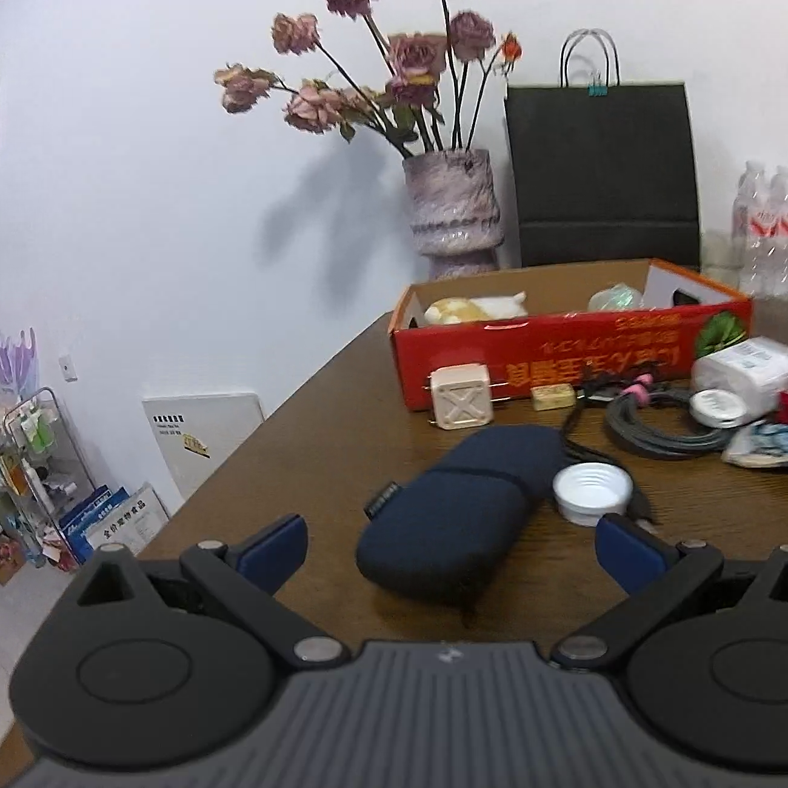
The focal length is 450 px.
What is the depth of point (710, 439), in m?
0.258
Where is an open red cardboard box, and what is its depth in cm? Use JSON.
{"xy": [557, 358], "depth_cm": 35.2}
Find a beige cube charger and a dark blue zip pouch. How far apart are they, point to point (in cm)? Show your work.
Beige cube charger: at (462, 397), depth ≈ 33.0 cm
Dark blue zip pouch: at (454, 510), depth ≈ 20.0 cm
Gap in the image plane ≈ 5.3 cm
Depth gap = 33.0 − 20.0 = 13.0 cm
Total distance = √(gap in the image plane² + depth gap²) = √(5.3² + 13.0²) = 14.0 cm
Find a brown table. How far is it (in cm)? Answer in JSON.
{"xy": [315, 449], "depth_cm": 34.2}
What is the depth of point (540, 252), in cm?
56.8
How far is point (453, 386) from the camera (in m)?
0.326
